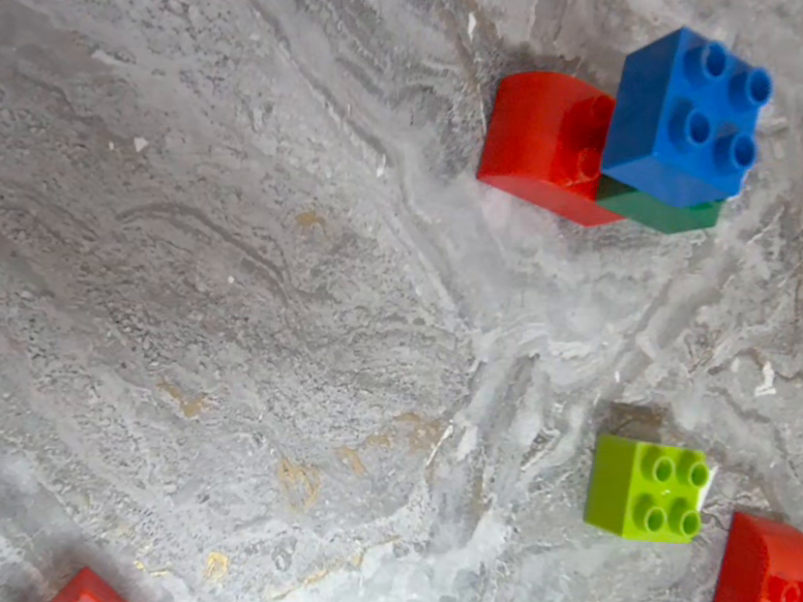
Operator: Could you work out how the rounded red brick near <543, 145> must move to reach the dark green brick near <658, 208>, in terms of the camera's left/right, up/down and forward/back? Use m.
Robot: 0.034 m right, 0.018 m down and 0.001 m back
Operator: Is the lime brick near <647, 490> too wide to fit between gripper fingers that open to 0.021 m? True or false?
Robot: true
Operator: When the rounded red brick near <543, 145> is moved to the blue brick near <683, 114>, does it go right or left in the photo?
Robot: right
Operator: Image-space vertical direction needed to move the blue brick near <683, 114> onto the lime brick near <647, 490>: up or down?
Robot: down
